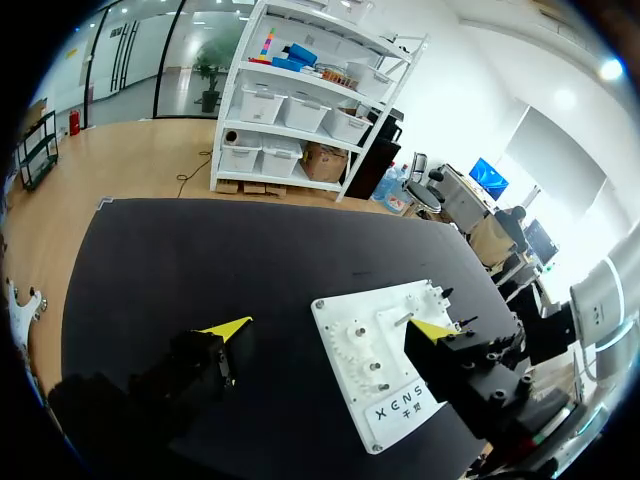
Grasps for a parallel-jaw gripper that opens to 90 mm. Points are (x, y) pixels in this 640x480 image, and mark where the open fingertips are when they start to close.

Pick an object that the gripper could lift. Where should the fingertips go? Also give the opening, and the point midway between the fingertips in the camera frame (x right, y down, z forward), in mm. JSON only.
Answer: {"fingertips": [[345, 306], [372, 349]], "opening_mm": 79, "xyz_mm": [43, 123, 294]}

